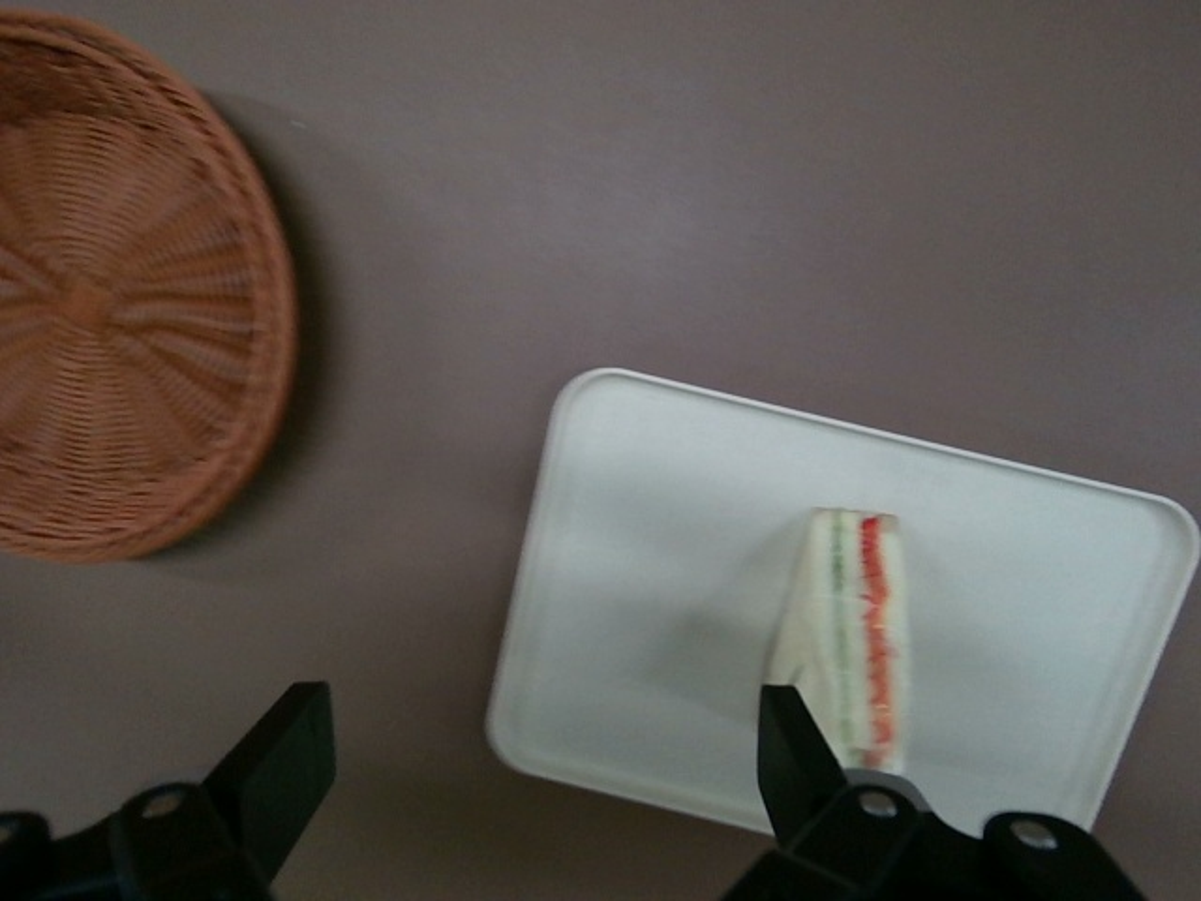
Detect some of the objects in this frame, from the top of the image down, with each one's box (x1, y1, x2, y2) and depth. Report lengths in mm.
brown wicker basket: [0, 13, 296, 561], 433 mm
white rectangular tray: [488, 370, 1199, 833], 442 mm
sandwich: [766, 509, 910, 773], 383 mm

